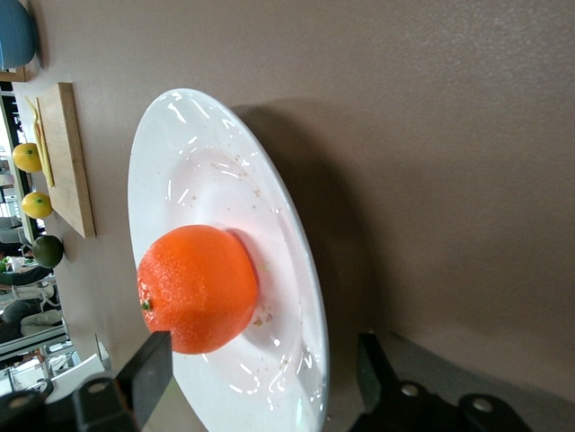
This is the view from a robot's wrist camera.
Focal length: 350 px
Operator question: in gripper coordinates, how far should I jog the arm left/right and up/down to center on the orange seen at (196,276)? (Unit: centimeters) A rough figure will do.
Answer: Move 4 cm left and 3 cm up.
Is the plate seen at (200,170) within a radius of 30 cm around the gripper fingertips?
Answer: yes
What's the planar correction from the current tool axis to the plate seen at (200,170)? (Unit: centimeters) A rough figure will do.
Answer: Move 5 cm left and 8 cm up.
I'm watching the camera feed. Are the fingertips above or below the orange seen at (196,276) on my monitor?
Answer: The fingertips appear below the orange seen at (196,276) in the picture.
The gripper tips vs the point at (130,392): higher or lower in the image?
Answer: The gripper tips are higher in the image.
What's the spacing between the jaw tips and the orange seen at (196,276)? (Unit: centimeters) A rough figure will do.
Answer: It's 5 cm.
